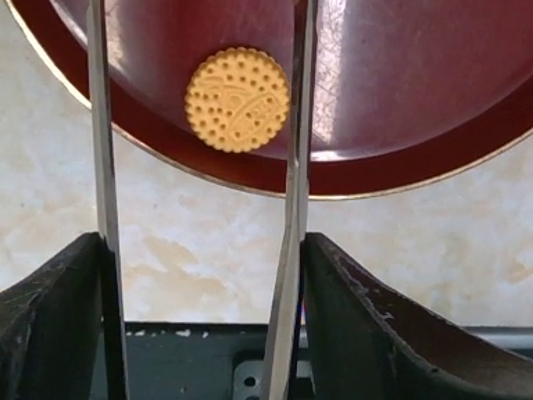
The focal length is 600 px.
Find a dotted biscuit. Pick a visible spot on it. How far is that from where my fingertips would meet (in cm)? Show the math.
Where the fingertips would meet: at (203, 243), depth: about 14.9 cm
Dotted biscuit: at (238, 89), depth: about 27.3 cm
Forward = object depth - fingertip depth = 27.3 - 14.9 = 12.4 cm
Right of the fingertips: about 1.2 cm
Down from the fingertips: about -5.2 cm
Straight-line distance = sqrt(forward^2 + right^2 + down^2) = sqrt(12.4^2 + 1.2^2 + (-5.2)^2) = 13.5 cm
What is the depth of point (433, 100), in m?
0.290
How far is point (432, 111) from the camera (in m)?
0.292
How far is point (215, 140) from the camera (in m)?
0.280
